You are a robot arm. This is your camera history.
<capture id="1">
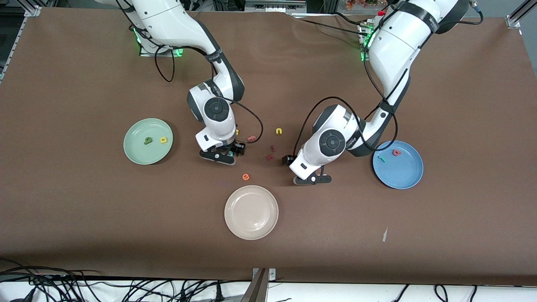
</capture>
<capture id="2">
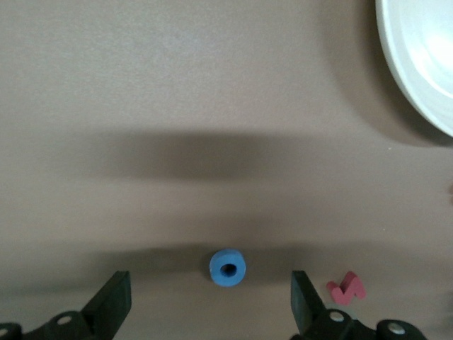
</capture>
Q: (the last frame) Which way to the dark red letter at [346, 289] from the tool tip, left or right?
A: Right.
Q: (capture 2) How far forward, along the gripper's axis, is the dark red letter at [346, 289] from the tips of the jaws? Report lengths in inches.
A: Approx. 1.6 inches.
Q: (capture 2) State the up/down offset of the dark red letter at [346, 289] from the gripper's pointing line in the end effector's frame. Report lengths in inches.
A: 1.2 inches down.
